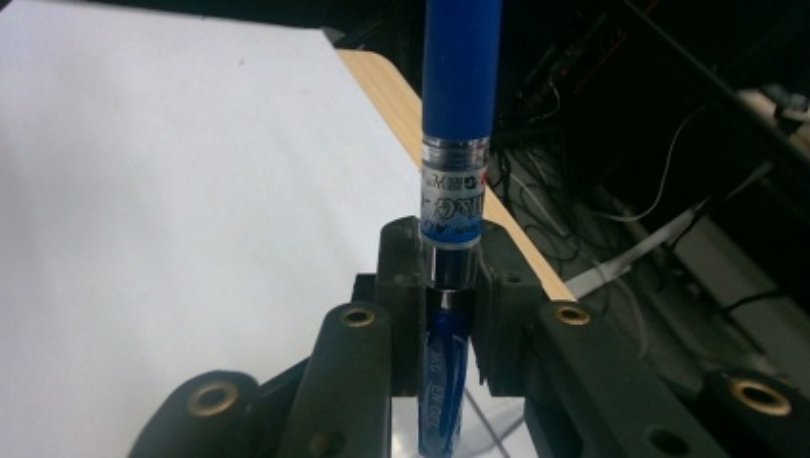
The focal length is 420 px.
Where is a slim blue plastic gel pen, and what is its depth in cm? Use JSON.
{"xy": [463, 25], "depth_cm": 6.7}
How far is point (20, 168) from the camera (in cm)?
21.7
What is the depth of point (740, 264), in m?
1.228
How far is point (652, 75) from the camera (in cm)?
140.9
